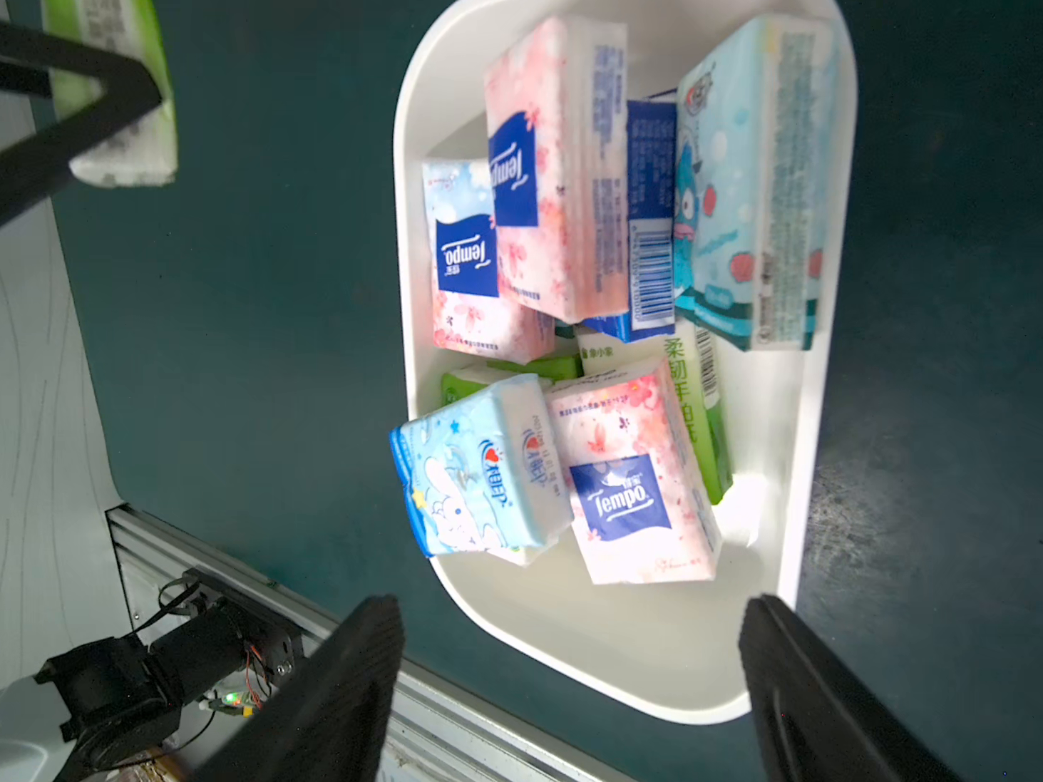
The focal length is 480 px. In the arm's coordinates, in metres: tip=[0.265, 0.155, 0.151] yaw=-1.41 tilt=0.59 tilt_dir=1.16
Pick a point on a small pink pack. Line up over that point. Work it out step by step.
Small pink pack: pixel (647, 532)
Where the gripper would land: (712, 451)
Gap right in the image ~ -0.015 m
Gap up in the image ~ -0.021 m
Image right, in the arm's axes = (cos(yaw), sin(yaw)) = (cos(-1.41), sin(-1.41)) = (0.160, -0.987)
Image up, in the arm's axes = (-sin(yaw), cos(yaw)) = (0.987, 0.160)
Move = gap right * image right + gap up * image up = -0.015 * (0.160, -0.987) + (-0.021) * (0.987, 0.160) = (-0.023, 0.011) m
Target = tip + move = (0.265, 0.155) + (-0.023, 0.011) = (0.242, 0.166) m
Length of the move = sqrt((-0.023)**2 + 0.011**2) = 0.025 m
Already lined up (within 0.02 m)? 0.025 >= 0.02, so no
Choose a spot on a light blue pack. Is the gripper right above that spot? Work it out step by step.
Light blue pack: pixel (756, 98)
Where the gripper would land: (712, 451)
Gap right in the image ~ 0.018 m
Gap up in the image ~ 0.105 m
Image right, in the arm's axes = (cos(yaw), sin(yaw)) = (cos(-1.41), sin(-1.41)) = (0.160, -0.987)
Image up, in the arm's axes = (-sin(yaw), cos(yaw)) = (0.987, 0.160)
Move = gap right * image right + gap up * image up = 0.018 * (0.160, -0.987) + 0.105 * (0.987, 0.160) = (0.107, -0.001) m
Target = tip + move = (0.265, 0.155) + (0.107, -0.001) = (0.372, 0.154) m
Length of the move = sqrt(0.107**2 + (-0.001)**2) = 0.107 m
Lined up (within 0.02 m)? 0.107 >= 0.02, so no
